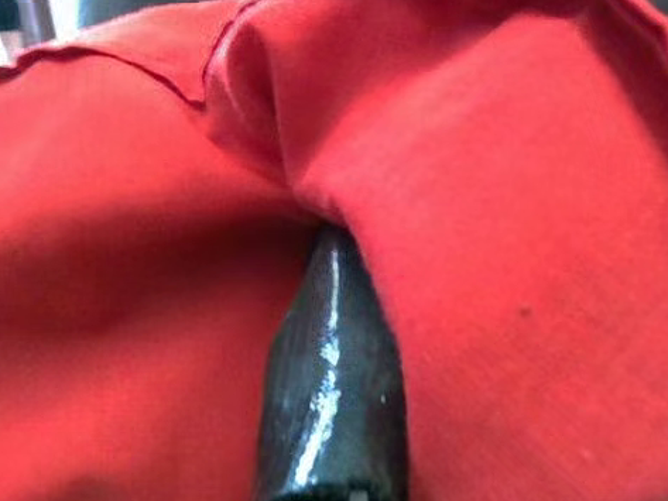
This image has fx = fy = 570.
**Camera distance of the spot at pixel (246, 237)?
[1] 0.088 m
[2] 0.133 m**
1

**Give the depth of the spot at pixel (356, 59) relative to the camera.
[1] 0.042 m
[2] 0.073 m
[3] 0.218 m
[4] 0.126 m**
2

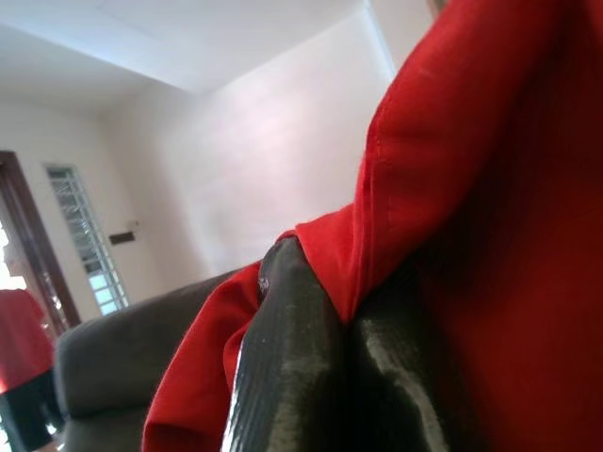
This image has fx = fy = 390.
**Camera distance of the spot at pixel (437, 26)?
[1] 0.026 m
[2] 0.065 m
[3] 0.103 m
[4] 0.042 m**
2

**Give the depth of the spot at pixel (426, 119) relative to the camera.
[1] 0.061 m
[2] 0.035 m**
1

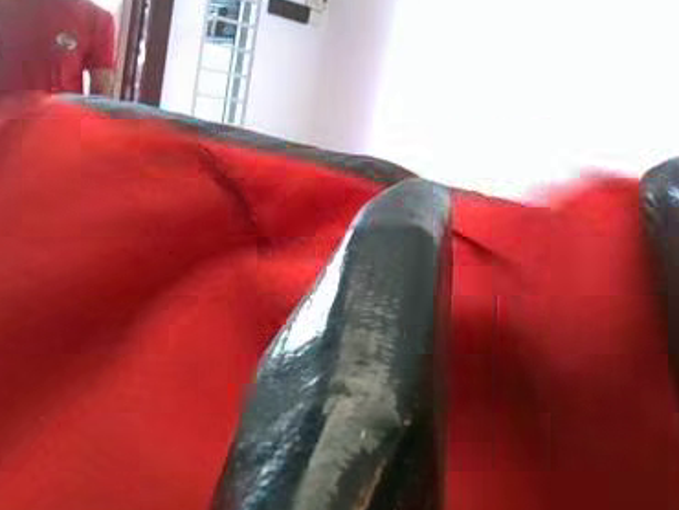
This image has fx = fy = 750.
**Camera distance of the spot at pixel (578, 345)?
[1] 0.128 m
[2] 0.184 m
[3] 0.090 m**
3

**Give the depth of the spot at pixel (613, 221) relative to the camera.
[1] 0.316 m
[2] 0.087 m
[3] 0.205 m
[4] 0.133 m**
2

